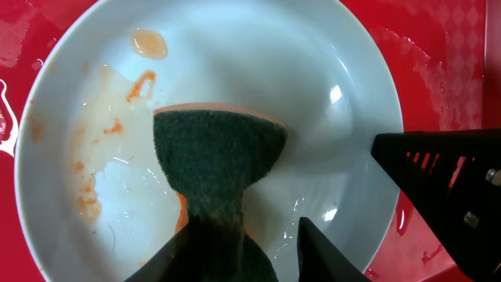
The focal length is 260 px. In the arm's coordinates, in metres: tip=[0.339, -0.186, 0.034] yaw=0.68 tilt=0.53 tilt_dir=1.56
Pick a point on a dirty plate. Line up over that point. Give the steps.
Dirty plate: at (329, 71)
Going straight down, the gripper lands at: (221, 200)
Gap right in the image ≈ 0.063 m
Gap up in the image ≈ 0.072 m
Image right, in the arm's axes = (cos(yaw), sin(yaw)) = (cos(0.68), sin(0.68)) = (0.778, 0.629)
Image up, in the arm's axes = (-sin(yaw), cos(yaw)) = (-0.629, 0.778)
Move = gap right × image right + gap up × image up = 0.063 × (0.778, 0.629) + 0.072 × (-0.629, 0.778) = (0.004, 0.096) m
New position = tip + move = (0.339, -0.186) + (0.004, 0.096) = (0.343, -0.090) m
Distance to move = √(0.004² + 0.096²) = 0.096 m
Lined up to begin with (within 0.02 m)? 0.096 ≥ 0.02, so no
